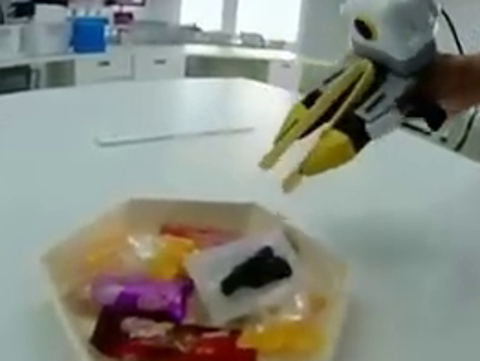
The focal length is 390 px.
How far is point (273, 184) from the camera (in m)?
0.483
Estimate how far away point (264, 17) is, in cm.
527.3
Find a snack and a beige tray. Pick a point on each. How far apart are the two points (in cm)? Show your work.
Snack: pixel (129, 338), depth ~ 21.2 cm
Beige tray: pixel (141, 215), depth ~ 33.4 cm
Gap across the image ~ 7.4 cm
Depth gap = 33.4 - 21.2 = 12.2 cm
Straight-line distance = sqrt(gap across the image**2 + depth gap**2) = sqrt(7.4**2 + 12.2**2) = 14.3 cm
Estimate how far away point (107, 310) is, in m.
0.230
